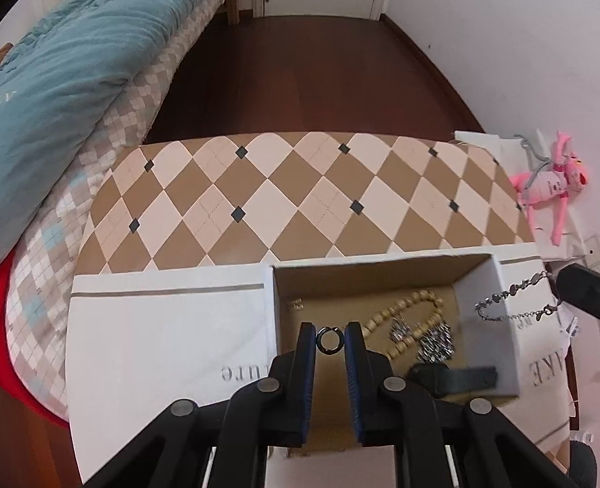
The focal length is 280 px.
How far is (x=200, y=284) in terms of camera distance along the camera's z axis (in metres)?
0.245

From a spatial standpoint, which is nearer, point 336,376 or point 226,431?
point 226,431

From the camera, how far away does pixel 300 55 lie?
1.233m

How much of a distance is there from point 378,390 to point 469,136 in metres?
0.871

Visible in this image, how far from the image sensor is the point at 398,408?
0.218 feet

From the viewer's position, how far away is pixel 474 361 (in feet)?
0.664

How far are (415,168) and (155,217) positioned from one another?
0.999ft

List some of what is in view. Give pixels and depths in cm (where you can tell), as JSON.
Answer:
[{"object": "checkered table", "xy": [303, 203], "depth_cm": 28.4}, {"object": "teal blanket", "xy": [51, 84]}, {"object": "open cardboard box", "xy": [486, 312], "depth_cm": 19.3}, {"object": "white printed cloth", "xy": [166, 335], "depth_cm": 22.2}, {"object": "small dark ring", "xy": [329, 340]}, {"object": "silver chain", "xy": [509, 300]}]

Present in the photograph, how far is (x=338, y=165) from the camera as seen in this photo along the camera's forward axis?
0.307m

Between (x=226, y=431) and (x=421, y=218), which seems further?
(x=421, y=218)

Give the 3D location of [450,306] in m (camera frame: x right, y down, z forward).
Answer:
(0.144, 0.059, 0.237)

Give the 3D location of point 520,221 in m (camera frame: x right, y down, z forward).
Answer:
(0.291, -0.034, 0.288)

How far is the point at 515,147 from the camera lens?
0.668 meters

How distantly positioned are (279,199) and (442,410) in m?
0.247

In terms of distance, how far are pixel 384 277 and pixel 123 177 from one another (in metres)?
0.323

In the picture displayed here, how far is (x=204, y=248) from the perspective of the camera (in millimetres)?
260

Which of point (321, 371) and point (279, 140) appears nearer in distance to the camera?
point (321, 371)

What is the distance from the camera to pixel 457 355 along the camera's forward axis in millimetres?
215
